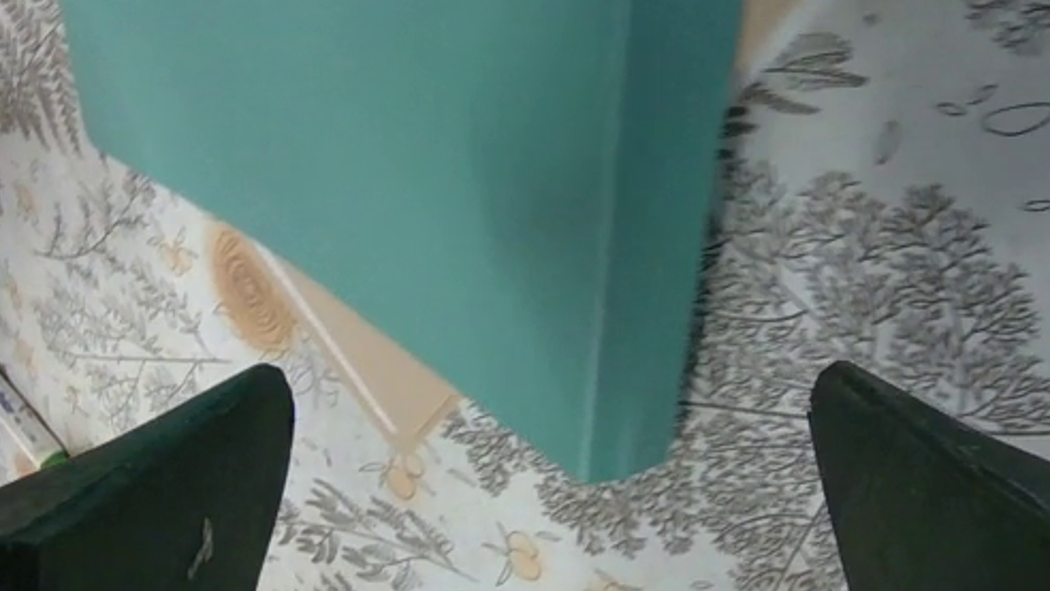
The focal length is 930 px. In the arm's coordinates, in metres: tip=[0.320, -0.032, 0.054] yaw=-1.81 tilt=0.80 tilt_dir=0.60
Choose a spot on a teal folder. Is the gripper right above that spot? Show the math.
Teal folder: pixel (410, 82)
Going straight down, the gripper lands at: (657, 314)
Offset right in the image ≈ -0.060 m
Offset up in the image ≈ 0.038 m
Image right, in the arm's axes = (cos(yaw), sin(yaw)) = (cos(-1.81), sin(-1.81)) = (-0.237, -0.972)
Image up, in the arm's axes = (-sin(yaw), cos(yaw)) = (0.972, -0.237)
Move = offset right × image right + offset up × image up = -0.060 × (-0.237, -0.972) + 0.038 × (0.972, -0.237) = (0.051, 0.049) m
Goal = tip + move = (0.320, -0.032) + (0.051, 0.049) = (0.371, 0.017) m
Distance to move = √(0.051² + 0.049²) = 0.071 m
Lined up (within 0.02 m)? 0.071 ≥ 0.02, so no
